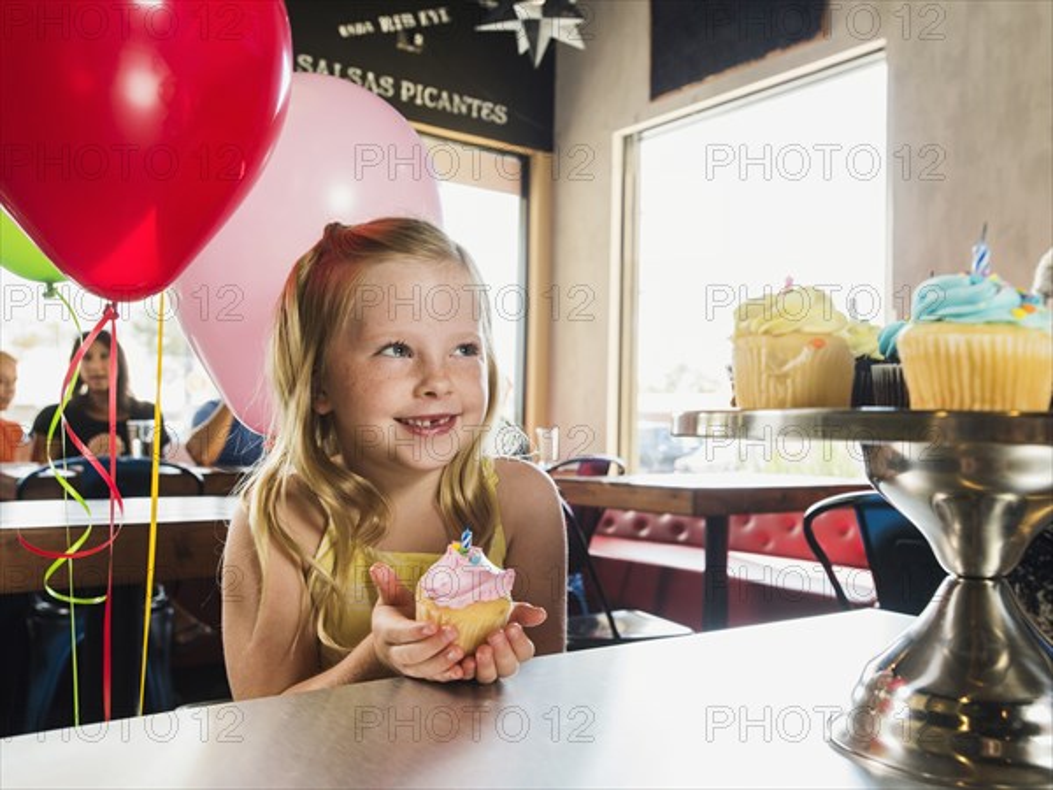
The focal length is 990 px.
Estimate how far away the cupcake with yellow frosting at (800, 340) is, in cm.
78.9
